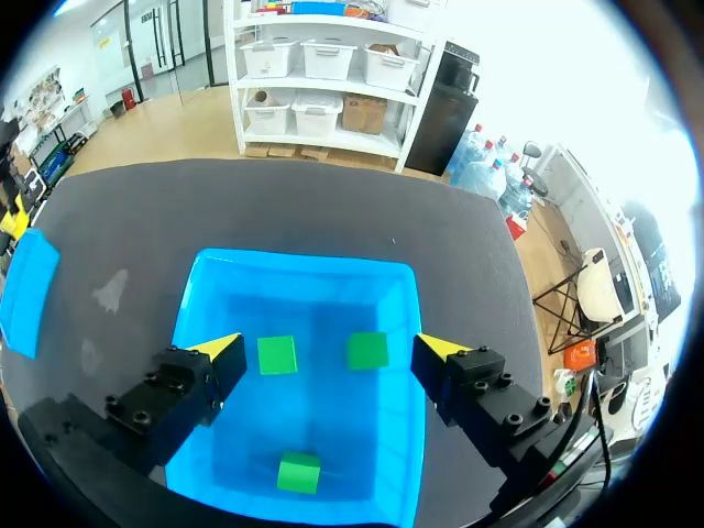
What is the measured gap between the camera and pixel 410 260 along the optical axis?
0.263 metres

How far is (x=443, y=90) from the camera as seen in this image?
96.7 cm

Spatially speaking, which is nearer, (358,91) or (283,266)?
(283,266)

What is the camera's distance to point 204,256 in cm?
15.7

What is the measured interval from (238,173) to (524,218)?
1.417 metres

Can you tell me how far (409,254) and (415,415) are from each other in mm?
184

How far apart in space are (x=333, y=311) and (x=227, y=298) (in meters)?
0.104

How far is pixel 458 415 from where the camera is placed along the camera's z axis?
6.7cm

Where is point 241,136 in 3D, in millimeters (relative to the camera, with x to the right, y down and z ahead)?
(-633, -786, 1287)

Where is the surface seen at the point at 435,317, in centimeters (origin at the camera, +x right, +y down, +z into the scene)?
(10.4, 6.5, 23.0)

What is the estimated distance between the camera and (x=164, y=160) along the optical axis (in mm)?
1351

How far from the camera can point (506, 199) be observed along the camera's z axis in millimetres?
1023

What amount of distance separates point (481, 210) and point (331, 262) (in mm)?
300

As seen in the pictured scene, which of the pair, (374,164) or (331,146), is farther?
(374,164)

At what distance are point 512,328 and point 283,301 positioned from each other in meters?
0.281

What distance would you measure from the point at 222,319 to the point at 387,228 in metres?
0.214

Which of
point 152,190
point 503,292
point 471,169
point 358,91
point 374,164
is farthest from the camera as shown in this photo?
point 374,164

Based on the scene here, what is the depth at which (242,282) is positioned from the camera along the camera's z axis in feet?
0.609

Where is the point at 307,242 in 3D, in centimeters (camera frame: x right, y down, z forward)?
(-3.4, -1.6, 26.1)

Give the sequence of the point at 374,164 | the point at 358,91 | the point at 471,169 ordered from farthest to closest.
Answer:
the point at 374,164, the point at 471,169, the point at 358,91

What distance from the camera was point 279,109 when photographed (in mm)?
1122

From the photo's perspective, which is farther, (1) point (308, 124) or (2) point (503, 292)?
(1) point (308, 124)

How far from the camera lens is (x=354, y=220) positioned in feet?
0.930
